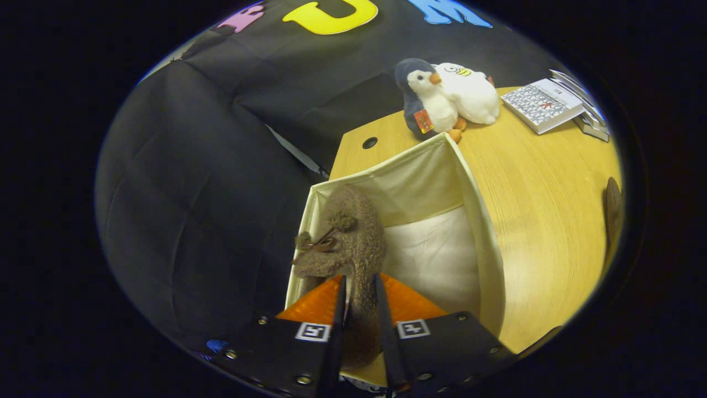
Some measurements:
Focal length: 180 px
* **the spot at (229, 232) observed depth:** 61 cm
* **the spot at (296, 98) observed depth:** 63 cm
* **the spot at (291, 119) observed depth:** 73 cm
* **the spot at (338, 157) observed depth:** 69 cm
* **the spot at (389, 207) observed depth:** 27 cm
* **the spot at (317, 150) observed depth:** 91 cm
